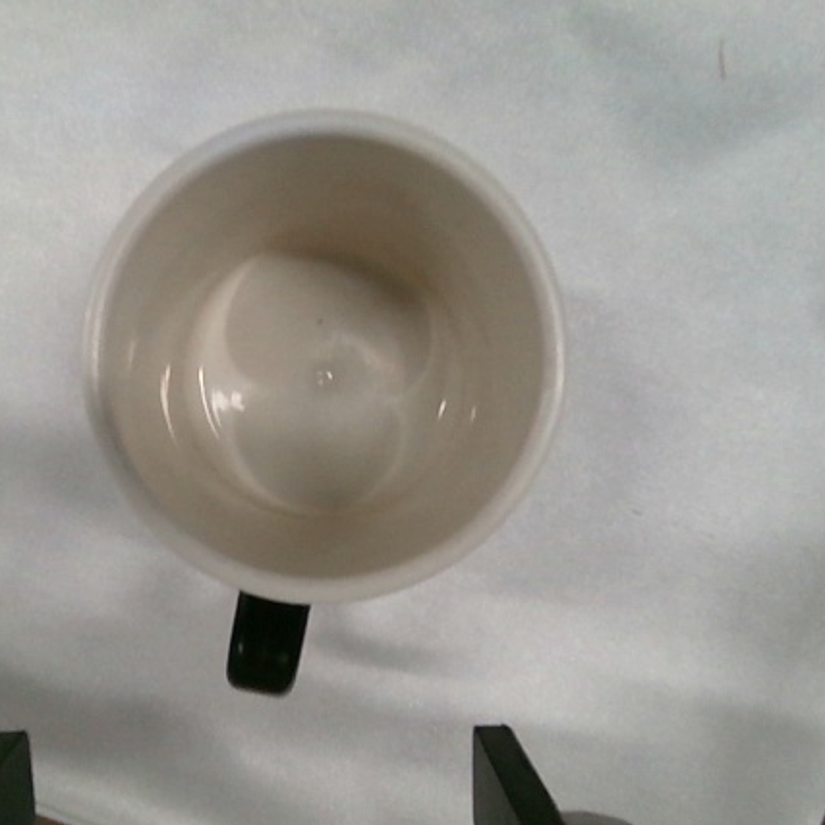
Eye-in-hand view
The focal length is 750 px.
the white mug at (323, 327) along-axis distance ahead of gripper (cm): 7.5
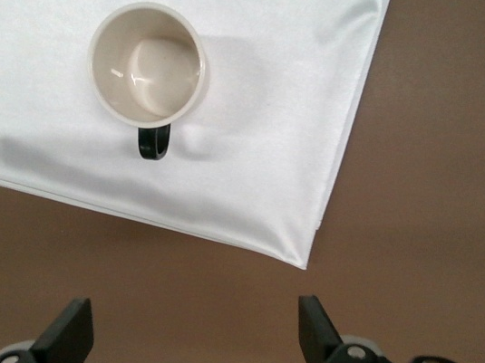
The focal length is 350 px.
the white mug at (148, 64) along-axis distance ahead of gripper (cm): 21.3
